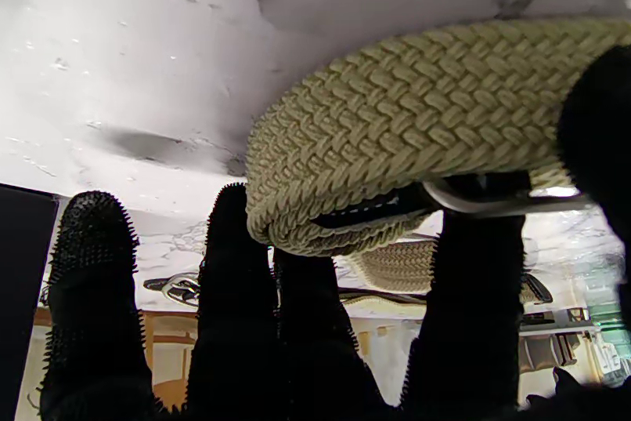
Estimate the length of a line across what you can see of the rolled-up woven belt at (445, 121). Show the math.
Real size ≈ 7.7 cm
Edges: (247, 188), (578, 78)
Size in the image = √((578 − 247)² + (188 − 78)²) = 349 px
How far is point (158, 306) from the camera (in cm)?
45.0
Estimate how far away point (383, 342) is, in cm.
124.2
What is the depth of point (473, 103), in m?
0.08
